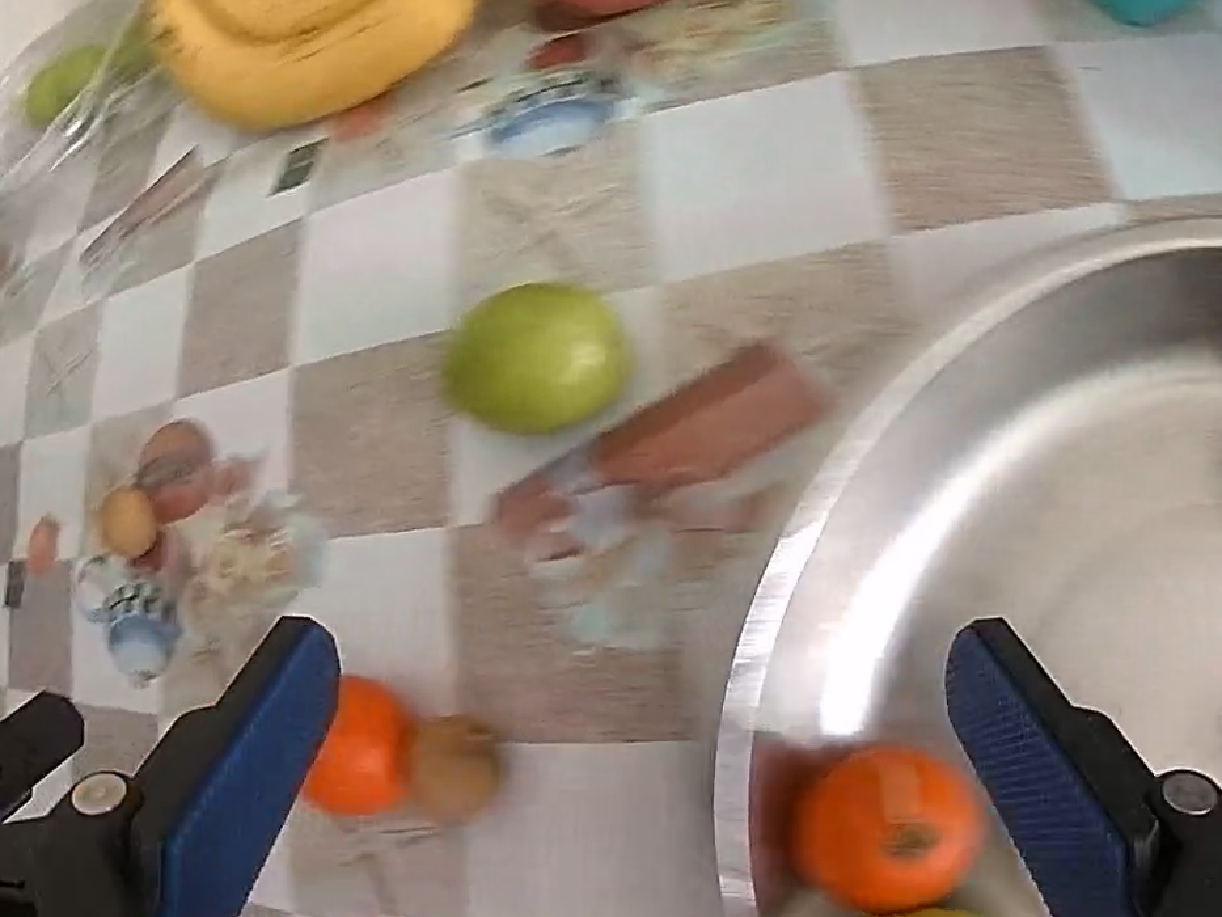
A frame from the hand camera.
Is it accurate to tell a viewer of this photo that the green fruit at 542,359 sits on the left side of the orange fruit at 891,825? Yes
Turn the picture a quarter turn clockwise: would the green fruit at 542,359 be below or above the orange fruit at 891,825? Above
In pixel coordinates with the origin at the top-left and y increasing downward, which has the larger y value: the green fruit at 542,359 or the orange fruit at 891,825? The orange fruit
